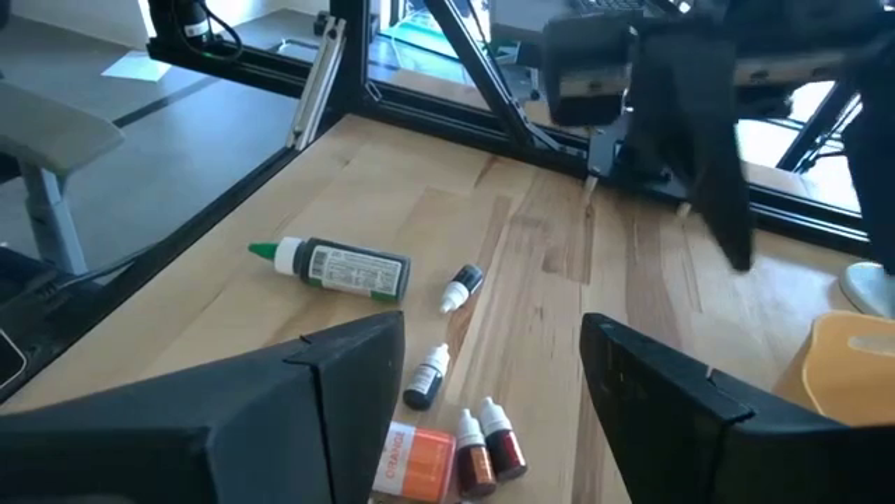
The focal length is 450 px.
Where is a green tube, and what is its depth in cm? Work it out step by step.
Pixel: (341, 266)
Edges: (248, 247), (408, 281)
Apparent span = √((408 − 248)² + (281 − 247)²) = 164 px
Actual span ≈ 12.3 cm
Depth = focal length × actual span / apparent span = 450 × 12.3 / 164 = 33.8 cm
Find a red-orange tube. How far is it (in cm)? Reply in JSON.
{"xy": [420, 462], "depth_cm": 22.6}
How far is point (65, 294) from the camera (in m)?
0.278
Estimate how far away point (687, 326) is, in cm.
37.3
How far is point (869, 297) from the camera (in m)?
0.422
